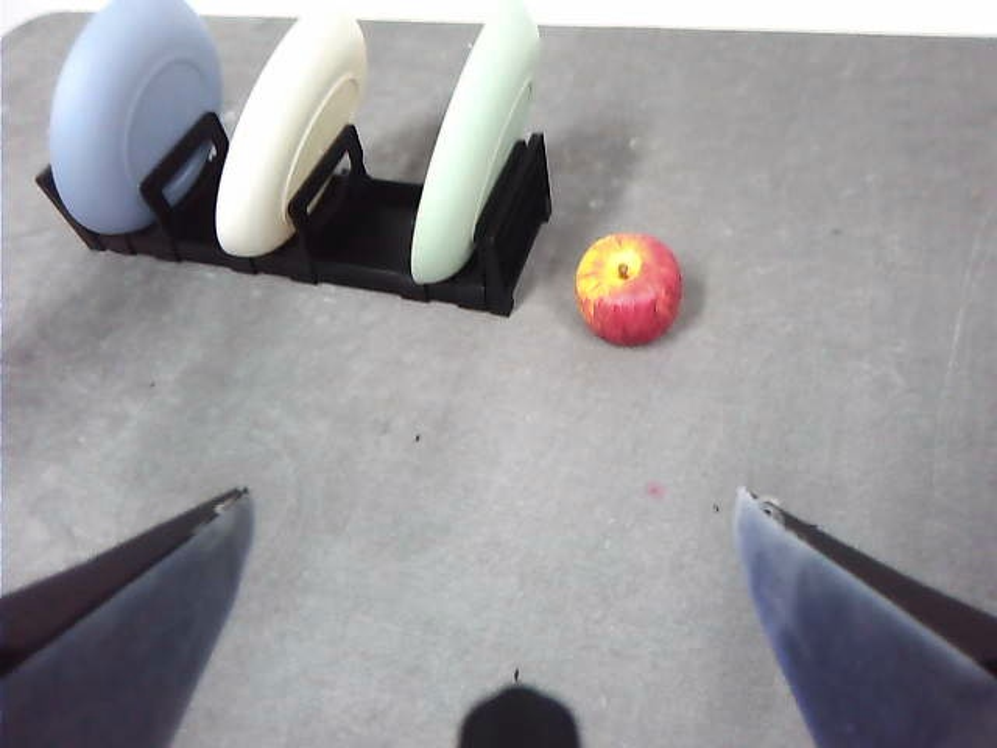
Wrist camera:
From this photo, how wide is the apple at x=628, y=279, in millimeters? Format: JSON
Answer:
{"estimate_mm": 68}
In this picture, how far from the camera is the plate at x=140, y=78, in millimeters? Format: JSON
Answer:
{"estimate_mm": 492}
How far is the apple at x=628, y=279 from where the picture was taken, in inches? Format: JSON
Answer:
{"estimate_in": 17.6}
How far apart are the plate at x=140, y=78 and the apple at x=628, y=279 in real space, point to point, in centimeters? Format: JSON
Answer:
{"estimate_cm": 36.6}
